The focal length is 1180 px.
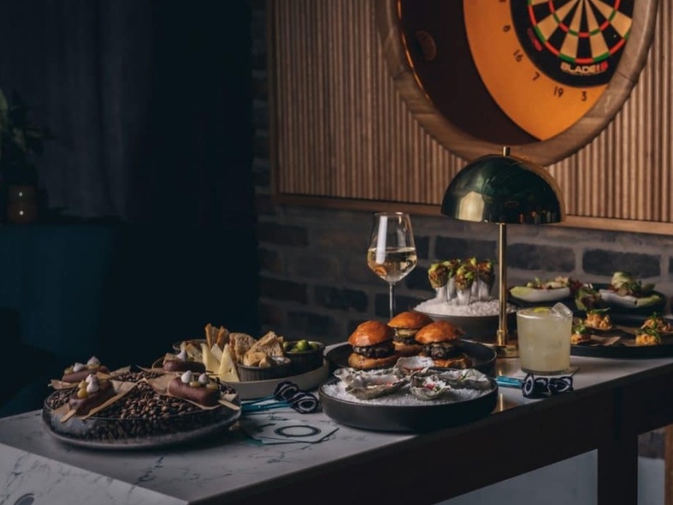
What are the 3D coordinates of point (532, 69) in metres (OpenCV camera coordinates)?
(0.53, -0.49, 3.18)

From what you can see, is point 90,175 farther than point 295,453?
Yes

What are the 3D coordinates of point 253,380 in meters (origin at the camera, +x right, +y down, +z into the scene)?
(-0.14, 0.22, 2.04)

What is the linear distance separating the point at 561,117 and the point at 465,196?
1008mm

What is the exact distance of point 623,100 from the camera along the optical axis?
2.84m

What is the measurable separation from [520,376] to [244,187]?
1.89 meters

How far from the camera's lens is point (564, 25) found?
308cm

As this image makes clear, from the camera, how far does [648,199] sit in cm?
283

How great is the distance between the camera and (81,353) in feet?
11.4

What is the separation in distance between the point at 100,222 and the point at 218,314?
49 cm

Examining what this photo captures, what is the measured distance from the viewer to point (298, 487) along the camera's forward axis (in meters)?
1.64

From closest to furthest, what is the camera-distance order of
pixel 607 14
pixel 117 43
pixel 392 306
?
pixel 392 306 → pixel 607 14 → pixel 117 43

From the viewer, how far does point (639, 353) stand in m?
2.27

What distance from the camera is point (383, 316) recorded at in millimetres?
3559

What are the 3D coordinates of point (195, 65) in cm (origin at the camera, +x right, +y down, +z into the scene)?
(-45, -60, 379)

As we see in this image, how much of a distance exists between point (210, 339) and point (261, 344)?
0.44 ft

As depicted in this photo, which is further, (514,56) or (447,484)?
(514,56)

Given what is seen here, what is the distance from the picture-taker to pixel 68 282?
3497 millimetres

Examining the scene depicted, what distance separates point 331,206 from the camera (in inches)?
142

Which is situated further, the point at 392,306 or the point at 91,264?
the point at 91,264

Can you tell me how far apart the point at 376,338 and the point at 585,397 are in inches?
15.2

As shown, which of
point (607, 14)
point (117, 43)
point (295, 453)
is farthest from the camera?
point (117, 43)

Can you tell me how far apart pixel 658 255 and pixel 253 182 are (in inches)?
59.3
